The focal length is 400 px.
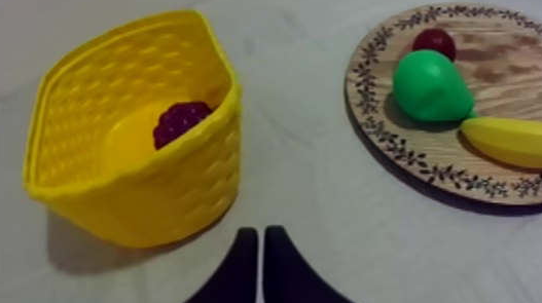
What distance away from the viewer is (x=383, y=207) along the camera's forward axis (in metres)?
0.325

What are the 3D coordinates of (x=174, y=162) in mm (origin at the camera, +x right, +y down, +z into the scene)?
(-65, 8, 264)

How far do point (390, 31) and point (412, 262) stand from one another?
0.997ft

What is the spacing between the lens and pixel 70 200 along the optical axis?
25.5 cm

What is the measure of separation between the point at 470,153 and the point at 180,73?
32.9cm

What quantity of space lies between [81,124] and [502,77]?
0.484 meters

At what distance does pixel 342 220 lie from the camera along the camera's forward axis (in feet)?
1.070

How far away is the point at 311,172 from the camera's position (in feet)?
1.205

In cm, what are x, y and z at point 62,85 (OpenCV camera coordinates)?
(-23.0, -7.3, 39.4)

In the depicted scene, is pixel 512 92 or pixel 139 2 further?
pixel 139 2

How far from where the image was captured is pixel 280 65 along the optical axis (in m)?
0.485

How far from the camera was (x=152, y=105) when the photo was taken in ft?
1.552

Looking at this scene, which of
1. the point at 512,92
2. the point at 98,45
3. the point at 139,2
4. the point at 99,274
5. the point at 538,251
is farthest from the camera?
the point at 139,2

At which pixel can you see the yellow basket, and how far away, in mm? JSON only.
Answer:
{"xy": [125, 174], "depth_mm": 250}

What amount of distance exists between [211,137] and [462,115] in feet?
0.782

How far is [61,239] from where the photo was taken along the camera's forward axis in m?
0.369

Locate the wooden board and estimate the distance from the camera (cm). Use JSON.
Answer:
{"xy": [512, 55], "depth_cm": 41.1}

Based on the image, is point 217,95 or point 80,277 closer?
point 80,277

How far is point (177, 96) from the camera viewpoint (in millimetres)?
472
